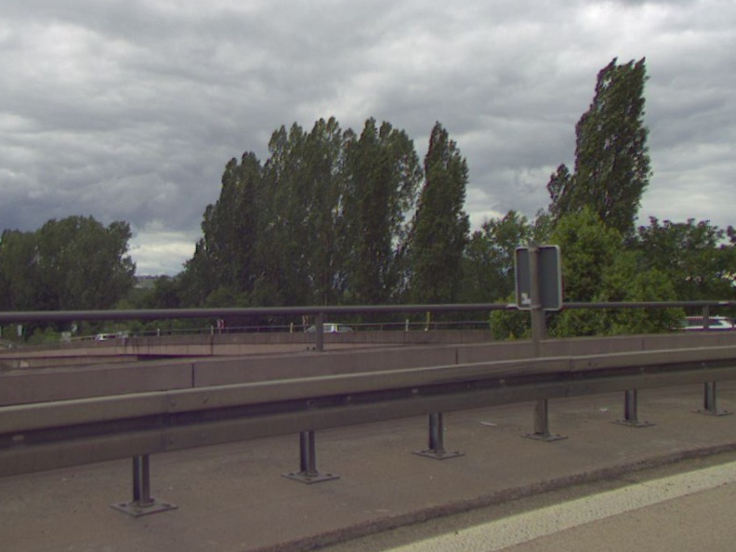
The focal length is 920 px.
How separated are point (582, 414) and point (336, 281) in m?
70.7

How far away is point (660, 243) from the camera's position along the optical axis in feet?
196

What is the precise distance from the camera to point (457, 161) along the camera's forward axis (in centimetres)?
6687

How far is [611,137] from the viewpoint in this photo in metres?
57.2

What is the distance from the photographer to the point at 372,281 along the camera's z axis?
72.5m

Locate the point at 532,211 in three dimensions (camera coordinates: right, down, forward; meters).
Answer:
(11.47, -4.56, 70.77)

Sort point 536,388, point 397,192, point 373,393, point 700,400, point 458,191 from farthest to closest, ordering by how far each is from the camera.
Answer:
point 397,192, point 458,191, point 700,400, point 536,388, point 373,393

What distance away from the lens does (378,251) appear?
74.4m

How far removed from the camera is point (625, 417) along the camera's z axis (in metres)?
8.89

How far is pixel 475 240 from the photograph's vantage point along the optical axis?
69.1 metres

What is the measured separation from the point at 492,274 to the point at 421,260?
7.43 meters

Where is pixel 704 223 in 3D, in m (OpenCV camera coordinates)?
(17.98, -2.81, 55.66)

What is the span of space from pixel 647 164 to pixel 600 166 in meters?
2.41

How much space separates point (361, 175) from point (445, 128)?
8.15 m

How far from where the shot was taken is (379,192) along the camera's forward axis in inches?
2893

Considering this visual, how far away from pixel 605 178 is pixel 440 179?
12540mm

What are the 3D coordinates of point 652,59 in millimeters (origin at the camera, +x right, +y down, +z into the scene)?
(16074, -12146, 58105)

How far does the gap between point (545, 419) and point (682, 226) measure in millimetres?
51424

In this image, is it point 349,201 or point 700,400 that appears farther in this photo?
point 349,201

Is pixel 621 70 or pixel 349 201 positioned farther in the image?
pixel 349 201

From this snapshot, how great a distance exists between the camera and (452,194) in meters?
65.2

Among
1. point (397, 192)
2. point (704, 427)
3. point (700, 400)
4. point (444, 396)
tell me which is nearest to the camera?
point (444, 396)

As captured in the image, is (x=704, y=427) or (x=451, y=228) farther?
(x=451, y=228)
